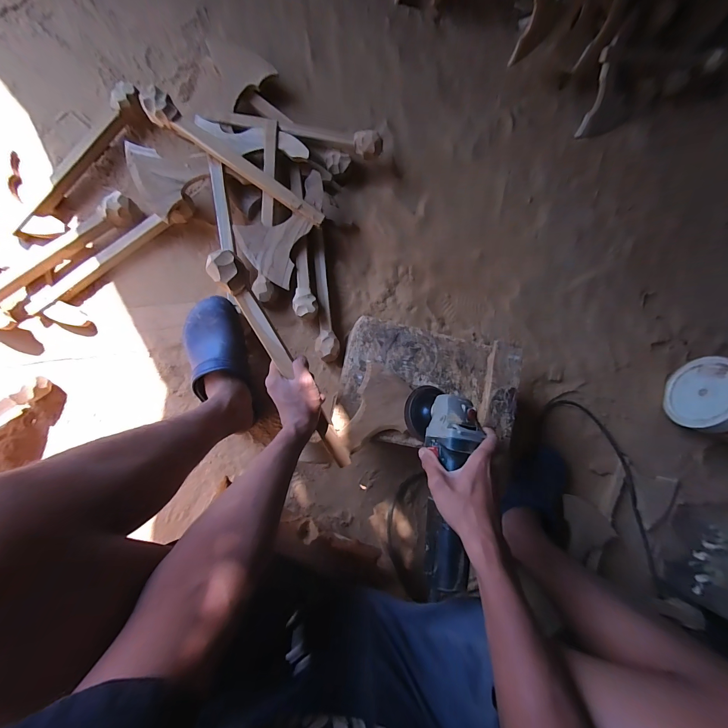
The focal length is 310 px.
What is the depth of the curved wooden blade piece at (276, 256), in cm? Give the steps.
Opposite edges: (234, 228), (311, 228)
Physical span ≈ 16.0 cm
Span in the image = 311 - 234 = 77 px
Depth = focal length · physical span / span in the image = 310 · 16.0 / 77 = 64.4 cm
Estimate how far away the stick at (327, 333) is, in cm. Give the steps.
Opposite edges: (313, 232), (331, 362)
Physical span ≈ 29.1 cm
Span in the image = √((331 - 313)² + (362 - 232)²) = 131 px
Depth = focal length · physical span / span in the image = 310 · 29.1 / 131 = 68.9 cm
